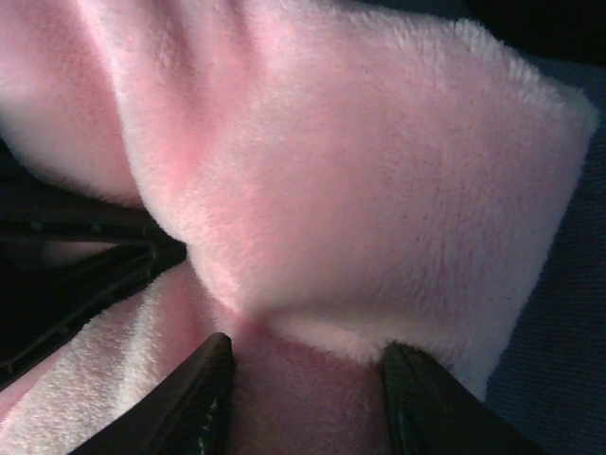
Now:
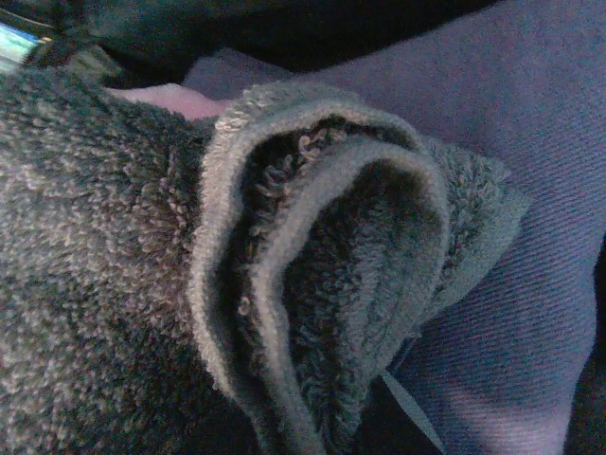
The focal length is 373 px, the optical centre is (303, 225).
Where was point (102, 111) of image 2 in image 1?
moved
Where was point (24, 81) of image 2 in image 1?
moved
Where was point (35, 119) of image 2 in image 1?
moved
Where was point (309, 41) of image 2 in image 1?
[584, 14]
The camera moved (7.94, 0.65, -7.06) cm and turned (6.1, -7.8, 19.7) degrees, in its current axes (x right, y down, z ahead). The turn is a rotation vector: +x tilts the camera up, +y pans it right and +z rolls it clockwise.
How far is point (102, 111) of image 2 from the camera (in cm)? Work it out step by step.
In image 1: it moved, so can't triangulate
Estimated depth ≈ 7.8 cm
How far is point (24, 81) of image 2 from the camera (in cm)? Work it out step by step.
In image 1: it moved, so can't triangulate
Estimated depth ≈ 7.5 cm
